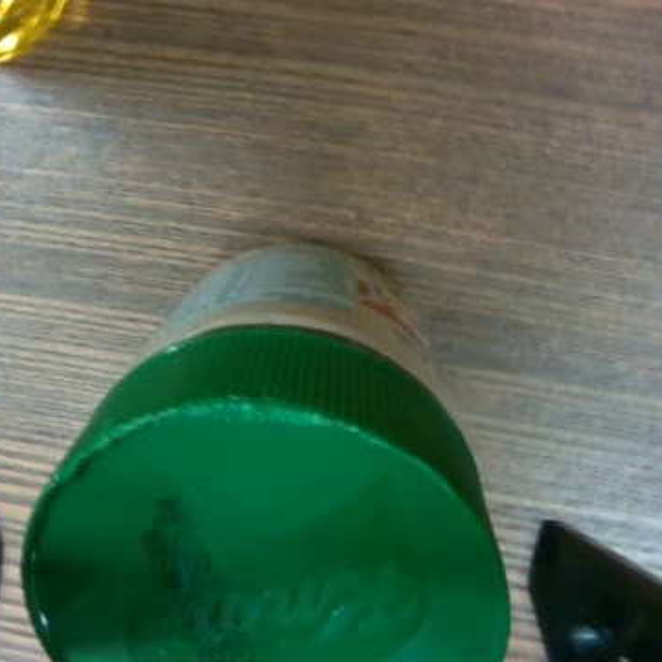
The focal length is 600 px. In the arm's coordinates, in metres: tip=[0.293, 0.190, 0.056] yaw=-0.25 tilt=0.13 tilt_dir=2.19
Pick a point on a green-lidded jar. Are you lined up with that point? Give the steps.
Green-lidded jar: pixel (260, 532)
Where the gripper would land: (292, 375)
Error right in the picture ≈ 0.002 m
Error up in the picture ≈ 0.017 m (measured in the arm's xy plane; from this camera angle, the point appears below the landing spot)
Picture right, in the arm's axes = (cos(yaw), sin(yaw)) = (cos(-0.25), sin(-0.25)) = (0.969, -0.247)
Picture up, in the arm's axes = (-sin(yaw), cos(yaw)) = (0.247, 0.969)
Move = error right × picture right + error up × picture up = 0.002 × (0.969, -0.247) + 0.017 × (0.247, 0.969) = (0.006, 0.016) m
Target = tip + move = (0.293, 0.190) + (0.006, 0.016) = (0.299, 0.206) m
Distance to move = √(0.006² + 0.016²) = 0.017 m
Lined up (within 0.02 m)? 0.017 < 0.02, so yes
